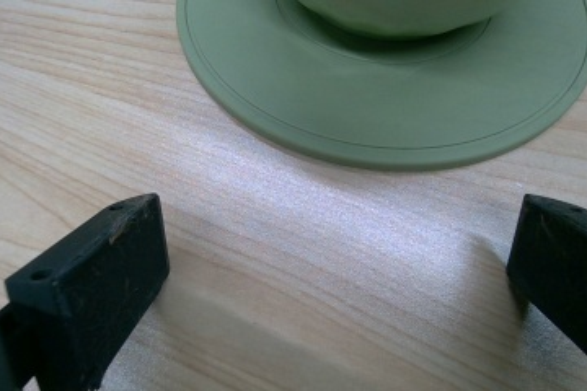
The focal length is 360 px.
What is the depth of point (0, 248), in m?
0.10
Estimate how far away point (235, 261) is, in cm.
9.6
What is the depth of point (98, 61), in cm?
12.9
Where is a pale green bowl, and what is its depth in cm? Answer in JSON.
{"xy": [398, 20], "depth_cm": 10.1}
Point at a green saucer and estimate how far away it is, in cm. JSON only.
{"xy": [428, 103], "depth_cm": 11.4}
